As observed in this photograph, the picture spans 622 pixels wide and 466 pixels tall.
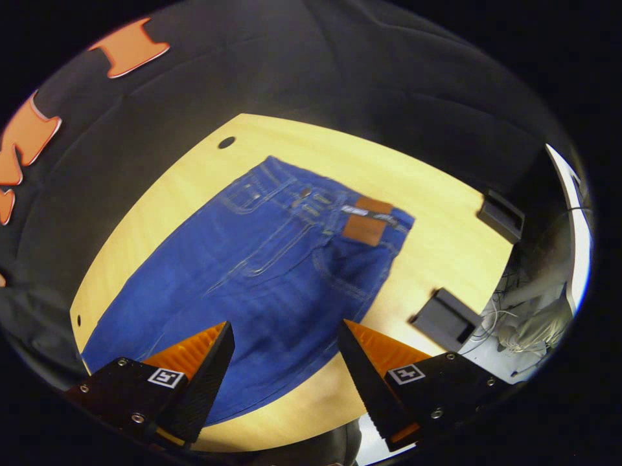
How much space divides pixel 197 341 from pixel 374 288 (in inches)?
6.21

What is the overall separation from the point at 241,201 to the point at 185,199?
0.16 meters

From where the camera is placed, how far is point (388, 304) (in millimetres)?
197

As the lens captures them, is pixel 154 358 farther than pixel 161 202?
No

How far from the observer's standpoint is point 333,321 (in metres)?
0.18

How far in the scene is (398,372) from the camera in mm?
65

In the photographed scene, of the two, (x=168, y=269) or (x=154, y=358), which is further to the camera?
(x=168, y=269)

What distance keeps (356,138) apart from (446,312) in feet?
1.15

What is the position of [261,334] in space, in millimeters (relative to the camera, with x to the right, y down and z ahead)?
(-49, 123, 190)

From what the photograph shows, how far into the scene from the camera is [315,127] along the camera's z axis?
397 millimetres

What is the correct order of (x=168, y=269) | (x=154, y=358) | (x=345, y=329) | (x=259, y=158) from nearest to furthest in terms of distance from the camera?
(x=154, y=358) → (x=345, y=329) → (x=168, y=269) → (x=259, y=158)

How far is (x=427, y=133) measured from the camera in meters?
0.59

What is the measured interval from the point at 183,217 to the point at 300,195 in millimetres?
240

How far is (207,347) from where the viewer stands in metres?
0.09

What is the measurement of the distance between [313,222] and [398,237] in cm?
10.1

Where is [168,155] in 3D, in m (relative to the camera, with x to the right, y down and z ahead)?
(-0.399, -0.261, 0.450)

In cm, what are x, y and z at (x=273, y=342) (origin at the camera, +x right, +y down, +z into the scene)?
(-3.4, 12.8, 18.2)

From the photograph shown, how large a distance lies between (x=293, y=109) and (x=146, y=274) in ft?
2.29

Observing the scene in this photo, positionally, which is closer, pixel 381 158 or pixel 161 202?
pixel 381 158

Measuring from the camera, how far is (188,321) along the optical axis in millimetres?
218

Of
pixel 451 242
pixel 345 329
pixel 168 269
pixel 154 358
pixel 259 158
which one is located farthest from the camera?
pixel 259 158

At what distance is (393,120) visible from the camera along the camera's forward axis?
622 millimetres

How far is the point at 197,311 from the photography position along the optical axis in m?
0.22
